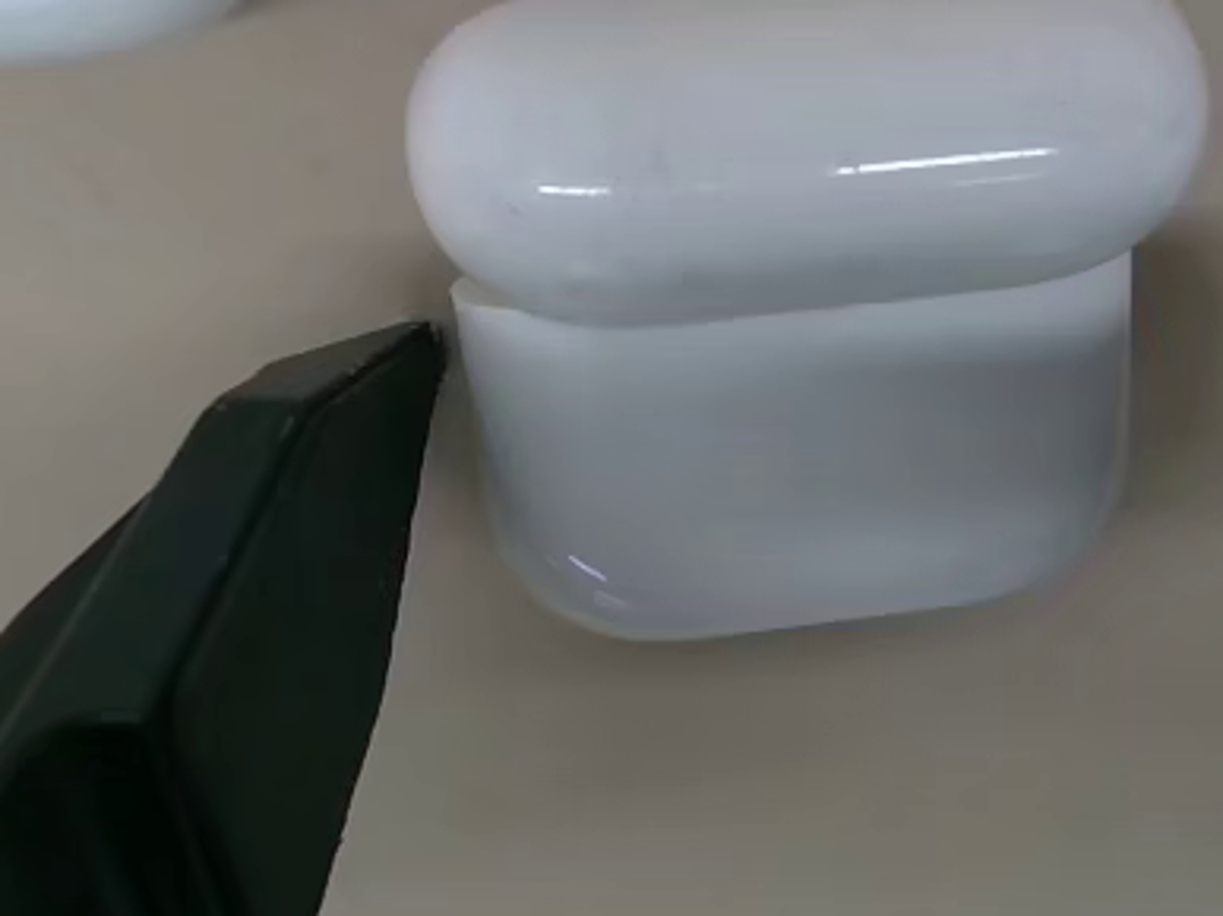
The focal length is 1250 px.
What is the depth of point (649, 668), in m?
0.10
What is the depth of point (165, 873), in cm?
6.1
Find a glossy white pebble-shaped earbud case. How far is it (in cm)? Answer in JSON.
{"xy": [791, 238], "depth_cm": 8.0}
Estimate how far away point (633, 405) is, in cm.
8.9
